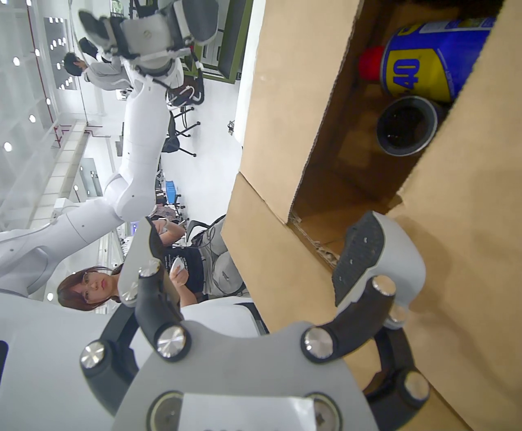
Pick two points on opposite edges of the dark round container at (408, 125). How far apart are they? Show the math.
Physical size ≈ 5.1 cm
Opposite edges: (391, 155), (421, 97)
Apparent size = √((421 - 391)² + (155 - 97)²) = 65 px
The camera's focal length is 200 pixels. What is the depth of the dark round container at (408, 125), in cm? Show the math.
Depth = focal length · physical size / apparent size = 200 · 5.1 / 65 = 15.7 cm
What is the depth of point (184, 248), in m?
1.14
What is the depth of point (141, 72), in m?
0.28
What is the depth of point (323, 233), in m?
0.18
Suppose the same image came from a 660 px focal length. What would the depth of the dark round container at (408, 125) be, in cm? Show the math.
Depth = focal length · physical size / apparent size = 660 · 5.1 / 65 = 51.8 cm
